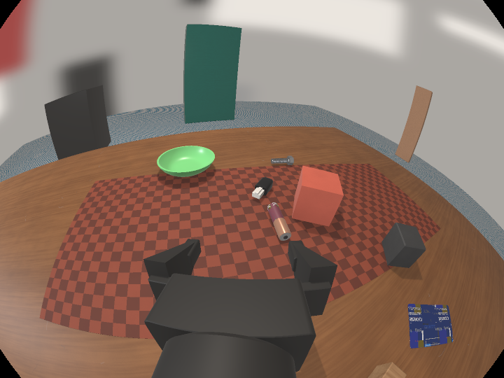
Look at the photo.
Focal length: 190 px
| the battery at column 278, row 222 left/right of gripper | right |
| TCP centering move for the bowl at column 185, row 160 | 4.7 inches left, 2.0 inches up |
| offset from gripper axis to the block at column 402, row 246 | 6.8 inches right, 0.9 inches down |
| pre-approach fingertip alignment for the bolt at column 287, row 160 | 2.6 inches right, 1.8 inches up |
